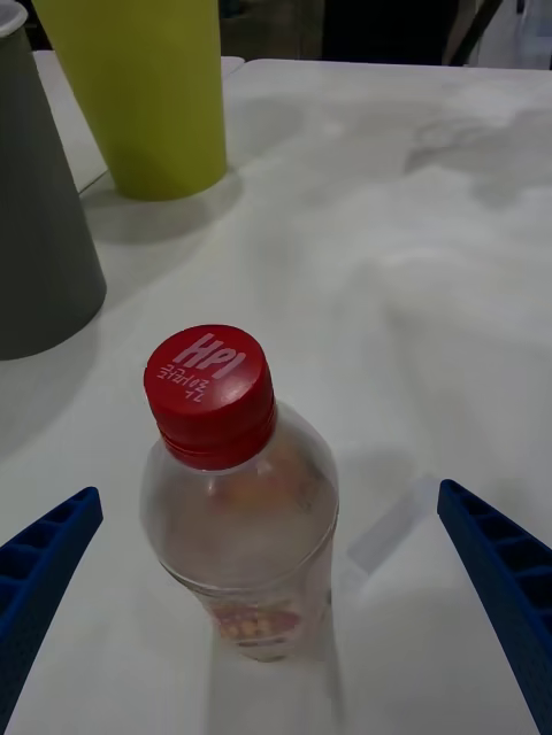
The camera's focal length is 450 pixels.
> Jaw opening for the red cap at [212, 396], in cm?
2.8cm
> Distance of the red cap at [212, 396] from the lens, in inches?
The red cap at [212, 396] sits about 4.0in away.
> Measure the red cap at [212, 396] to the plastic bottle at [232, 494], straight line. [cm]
Close to 3.5cm.
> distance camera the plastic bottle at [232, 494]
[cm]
Around 12.3cm.
